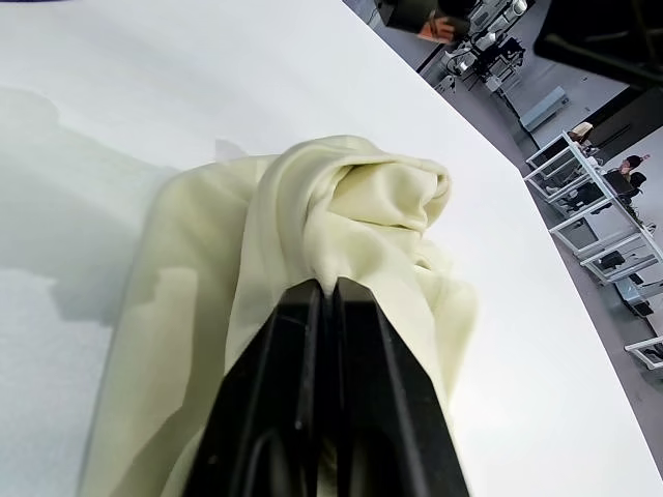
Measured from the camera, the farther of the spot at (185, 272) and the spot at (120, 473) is the spot at (185, 272).
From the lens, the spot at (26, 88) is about 12.5 centimeters away.
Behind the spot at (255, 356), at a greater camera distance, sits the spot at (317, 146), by 7.6 centimeters.
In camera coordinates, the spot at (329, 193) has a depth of 12.0 centimeters.
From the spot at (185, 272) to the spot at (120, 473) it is 6.7 centimeters.
